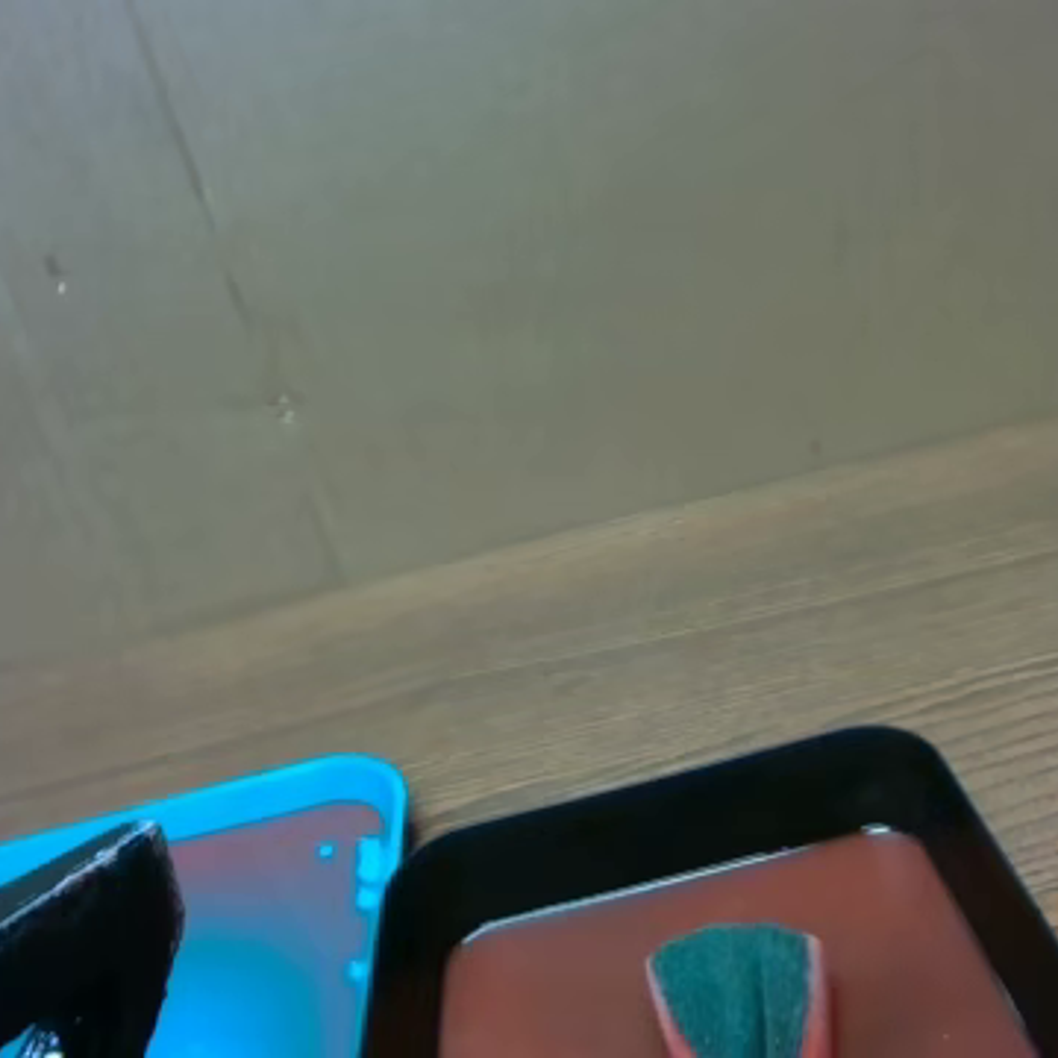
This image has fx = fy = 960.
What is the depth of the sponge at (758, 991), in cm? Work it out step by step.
True span ≈ 4.8 cm
Opposite edges: (653, 991), (824, 991)
Apparent span = 824 − 653 = 171 px
Depth = focal length × true span / apparent span = 960 × 4.8 / 171 = 26.9 cm
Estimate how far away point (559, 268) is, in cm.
58.0
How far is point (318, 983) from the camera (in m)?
0.331
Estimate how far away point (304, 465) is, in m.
0.616
